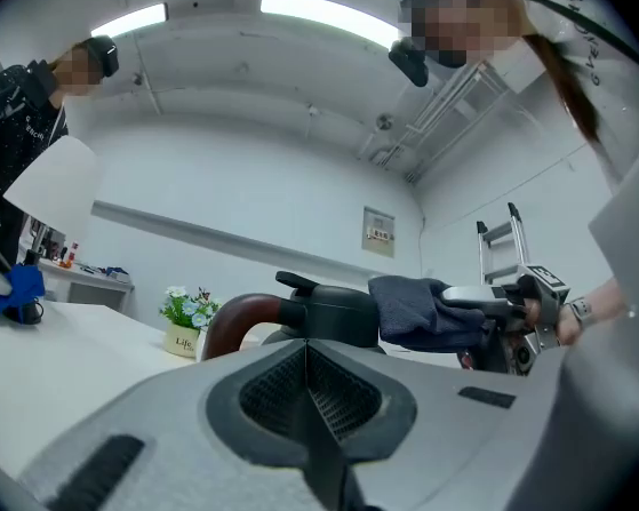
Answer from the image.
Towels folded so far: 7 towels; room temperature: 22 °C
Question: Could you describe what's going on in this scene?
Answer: Two people with blurred faces stand on either side of a white table in a plain, white-walled room with bright ceiling lights. On the table are a dark kettle with a brown handle, a pot of flowers and a white lamp, and a hand on the right is holding a gripper-like device by a dark folded cloth. A ladder leans in the background and another table with various items stands off to the left.

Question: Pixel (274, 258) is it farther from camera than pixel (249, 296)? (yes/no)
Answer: yes

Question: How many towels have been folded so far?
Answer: 7 towels

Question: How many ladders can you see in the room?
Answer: Just one.

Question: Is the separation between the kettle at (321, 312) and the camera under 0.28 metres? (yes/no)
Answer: yes

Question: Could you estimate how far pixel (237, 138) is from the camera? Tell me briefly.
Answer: The distance from the camera to pixel (237, 138) is 1.78 metres.

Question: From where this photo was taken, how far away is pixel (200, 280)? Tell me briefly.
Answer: In this image, the depth of pixel (200, 280) is roughly 1.39 metres.

